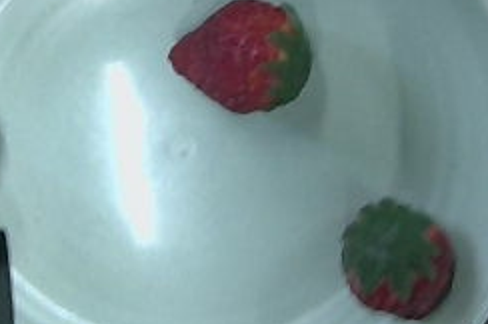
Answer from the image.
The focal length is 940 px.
Question: What's the minimum gripper opening that fits around the strawberry at x=249, y=57? Use inches.
Answer: 1.2 inches.

Question: Find the distance between the strawberry at x=249, y=57 and the camera. Use inches.
Answer: 9.6 inches.

